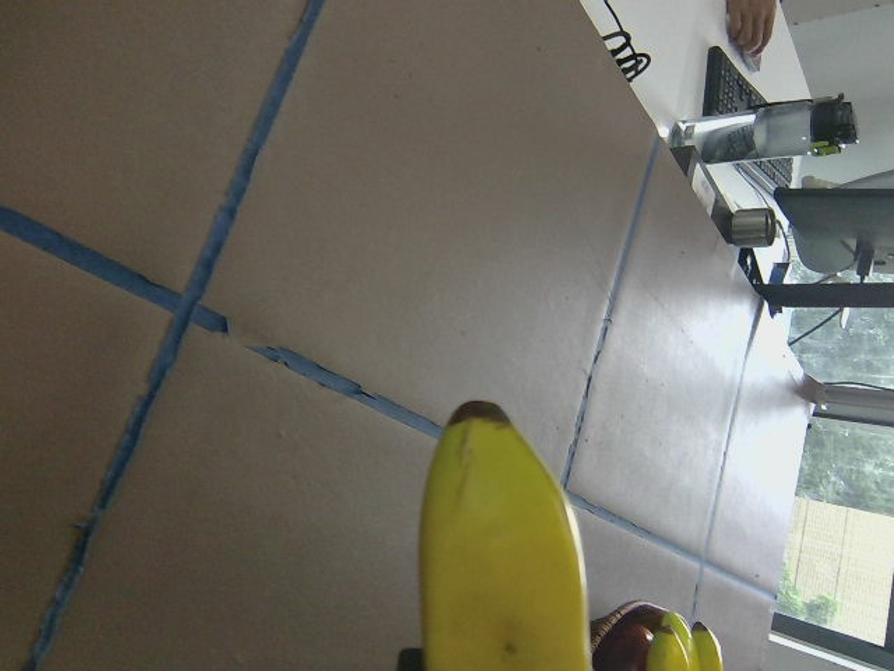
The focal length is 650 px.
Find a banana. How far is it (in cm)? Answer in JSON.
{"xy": [500, 562], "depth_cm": 13.7}
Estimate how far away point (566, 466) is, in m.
0.61
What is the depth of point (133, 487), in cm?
31.5
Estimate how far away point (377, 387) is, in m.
0.43
